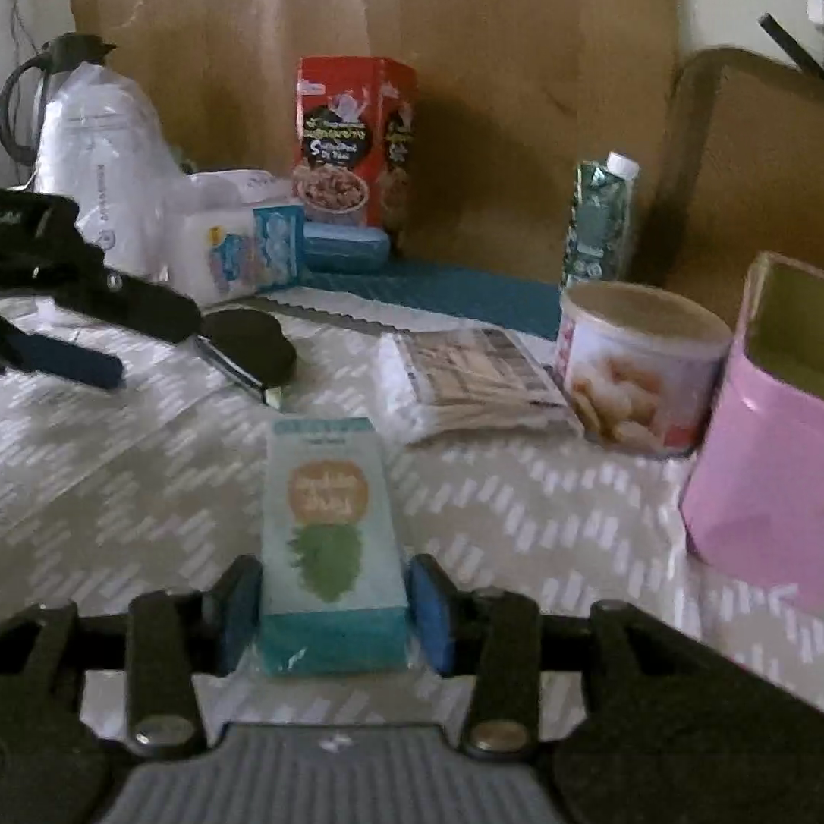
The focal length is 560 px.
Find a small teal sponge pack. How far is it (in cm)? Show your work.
Pixel: (331, 555)
Opposite edges: (262, 546), (398, 546)
Size in the image = 398 − 262 = 136 px
True size ≈ 3.4 cm
Distance = focal length × true size / size in the image = 560 × 3.4 / 136 = 14.0 cm
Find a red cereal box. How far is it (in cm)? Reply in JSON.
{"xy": [353, 102], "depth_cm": 41.9}
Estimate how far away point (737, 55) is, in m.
0.311
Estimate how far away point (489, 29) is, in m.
0.419
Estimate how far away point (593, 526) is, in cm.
18.1
